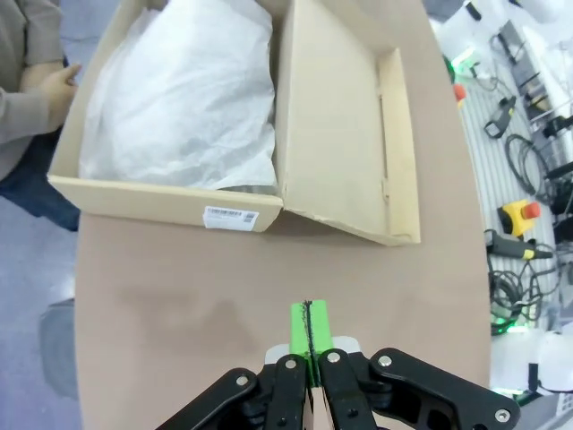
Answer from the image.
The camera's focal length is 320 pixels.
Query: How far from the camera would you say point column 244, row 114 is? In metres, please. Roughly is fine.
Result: 0.34 m from the camera.
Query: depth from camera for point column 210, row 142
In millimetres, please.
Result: I'd estimate 308 mm.
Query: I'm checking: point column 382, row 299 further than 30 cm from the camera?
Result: Yes.
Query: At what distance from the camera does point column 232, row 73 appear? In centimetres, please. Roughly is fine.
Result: Estimated at 34 cm.
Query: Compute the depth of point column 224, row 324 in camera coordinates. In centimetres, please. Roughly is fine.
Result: Somewhere near 35 cm.
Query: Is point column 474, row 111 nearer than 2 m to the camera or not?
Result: Yes.
